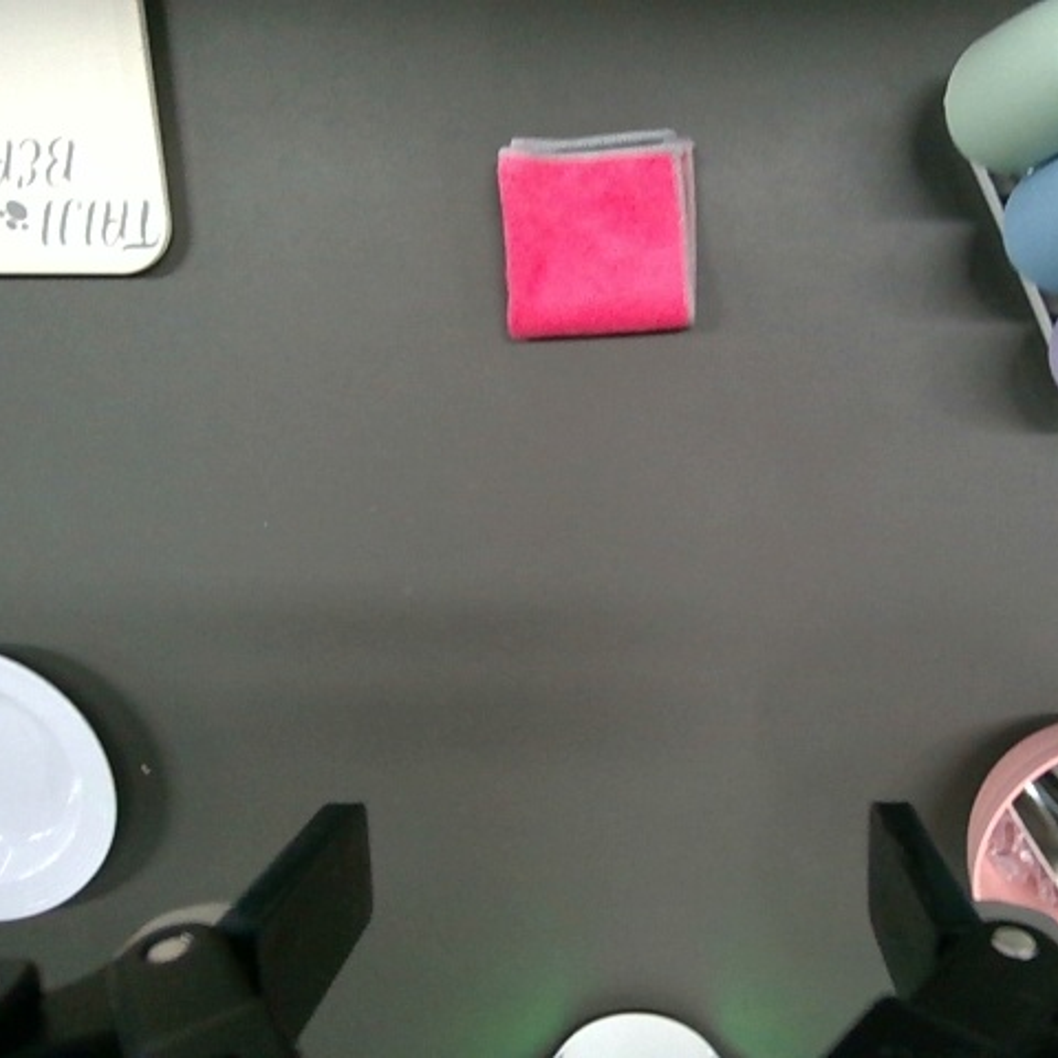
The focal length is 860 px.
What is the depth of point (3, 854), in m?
0.646
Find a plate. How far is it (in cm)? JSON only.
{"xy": [31, 803], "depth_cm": 64.3}
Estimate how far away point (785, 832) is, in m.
0.646
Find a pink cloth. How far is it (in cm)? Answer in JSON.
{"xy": [596, 210], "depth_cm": 53.4}
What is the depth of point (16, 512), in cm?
61.0
